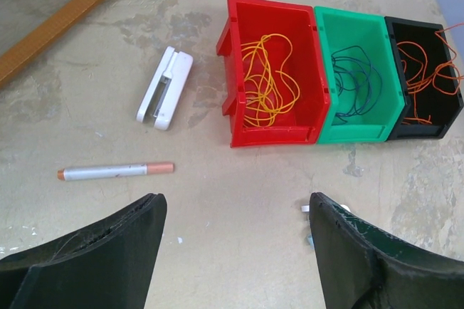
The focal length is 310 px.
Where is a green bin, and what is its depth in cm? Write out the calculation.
Position in the image: (349, 29)
Edges: (358, 13), (361, 141)
Span in the image = √((361 − 358)² + (141 − 13)²) = 128 px
Actual span ≈ 18.2 cm
Depth = focal length × actual span ÷ span in the image = 310 × 18.2 ÷ 128 = 44.1 cm
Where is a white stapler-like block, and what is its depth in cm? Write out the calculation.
Position in the image: (160, 99)
Edges: (153, 117), (178, 51)
Span in the image = √((178 − 153)² + (117 − 51)²) = 71 px
Actual span ≈ 9.1 cm
Depth = focal length × actual span ÷ span in the image = 310 × 9.1 ÷ 71 = 39.7 cm
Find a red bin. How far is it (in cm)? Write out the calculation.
Position in the image: (261, 17)
Edges: (265, 0), (280, 143)
Span in the image = √((280 − 265)² + (143 − 0)²) = 144 px
Actual span ≈ 18.2 cm
Depth = focal length × actual span ÷ span in the image = 310 × 18.2 ÷ 144 = 39.2 cm
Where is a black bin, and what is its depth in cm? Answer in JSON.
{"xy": [439, 105], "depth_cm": 49.4}
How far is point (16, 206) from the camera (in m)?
0.32
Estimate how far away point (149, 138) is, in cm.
37.7
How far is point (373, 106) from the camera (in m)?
0.46
